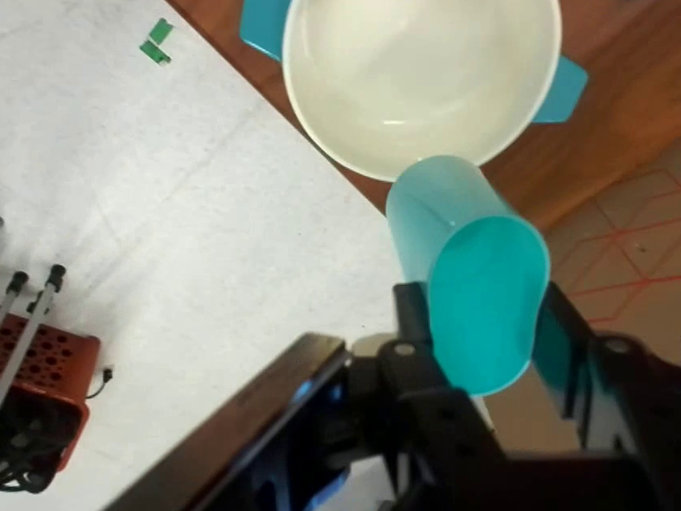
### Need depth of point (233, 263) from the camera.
138 centimetres

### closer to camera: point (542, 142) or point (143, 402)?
point (542, 142)

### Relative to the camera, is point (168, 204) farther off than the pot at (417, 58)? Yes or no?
yes

